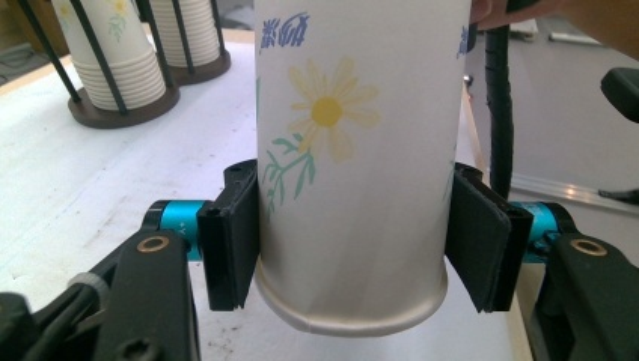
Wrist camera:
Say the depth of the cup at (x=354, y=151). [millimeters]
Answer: 73
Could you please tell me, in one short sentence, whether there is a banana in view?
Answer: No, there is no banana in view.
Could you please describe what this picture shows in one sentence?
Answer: A black gripper with teal parts holds a white cup decorated with a yellow flower above a white work surface, with stacks of cups in dark holders in the background.
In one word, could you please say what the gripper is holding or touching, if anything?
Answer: Cup
